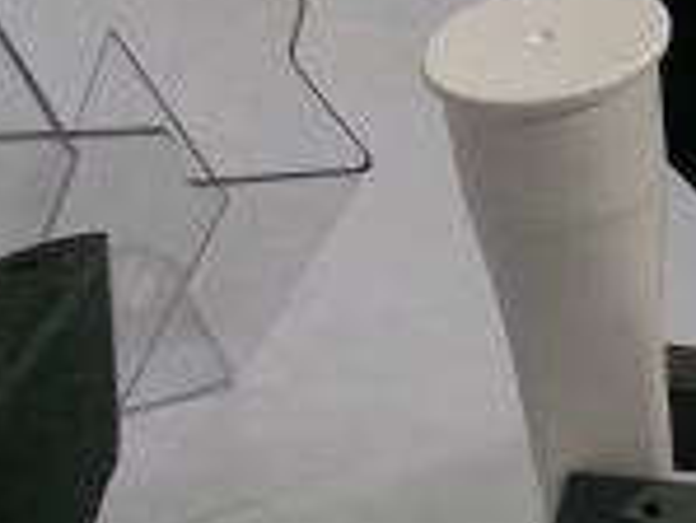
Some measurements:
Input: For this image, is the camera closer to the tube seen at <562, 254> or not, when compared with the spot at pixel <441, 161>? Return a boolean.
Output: true
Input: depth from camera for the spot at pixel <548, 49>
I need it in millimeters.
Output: 115 mm
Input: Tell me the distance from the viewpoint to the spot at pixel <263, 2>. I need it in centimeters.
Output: 26 cm
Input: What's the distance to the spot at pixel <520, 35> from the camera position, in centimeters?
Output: 12 cm
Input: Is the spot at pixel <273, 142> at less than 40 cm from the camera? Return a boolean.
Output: true
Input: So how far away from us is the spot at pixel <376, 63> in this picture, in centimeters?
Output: 48 cm
